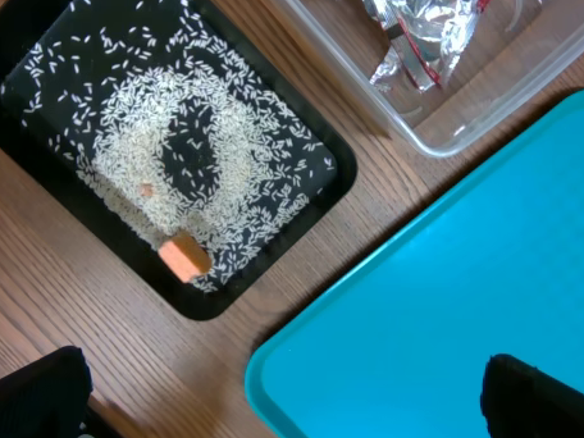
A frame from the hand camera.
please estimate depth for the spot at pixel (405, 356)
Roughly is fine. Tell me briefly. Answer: 381 mm.
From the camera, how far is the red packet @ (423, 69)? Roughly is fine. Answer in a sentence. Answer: I'd say 323 mm.
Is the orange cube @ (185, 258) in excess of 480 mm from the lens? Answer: no
